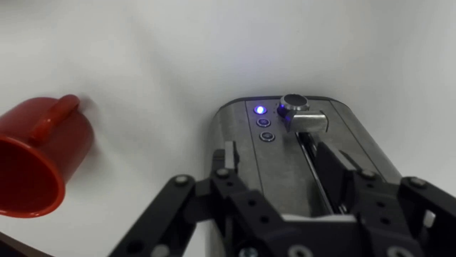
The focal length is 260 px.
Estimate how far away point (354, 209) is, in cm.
10.1
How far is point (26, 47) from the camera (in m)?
0.240
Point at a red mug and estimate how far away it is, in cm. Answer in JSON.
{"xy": [46, 131], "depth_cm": 21.8}
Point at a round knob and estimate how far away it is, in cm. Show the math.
Pixel: (293, 102)
Endpoints: (277, 108), (307, 99)
Span in the image = √((307 - 277)² + (108 - 99)²) = 31 px
True span ≈ 2.7 cm
Distance = focal length · true span / span in the image = 260 · 2.7 / 31 = 22.6 cm
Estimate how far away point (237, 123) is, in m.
0.223
